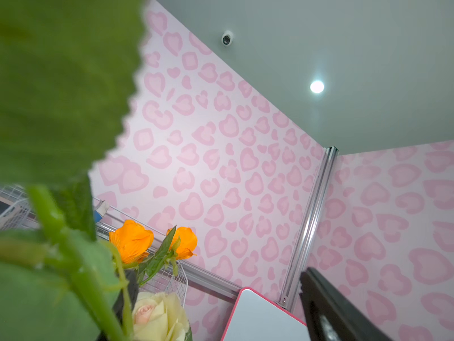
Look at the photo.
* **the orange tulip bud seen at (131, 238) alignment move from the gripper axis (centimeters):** left by 13; down by 13
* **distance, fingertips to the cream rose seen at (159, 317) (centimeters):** 17
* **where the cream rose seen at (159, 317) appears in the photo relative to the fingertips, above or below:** below
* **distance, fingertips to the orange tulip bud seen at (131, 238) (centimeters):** 24
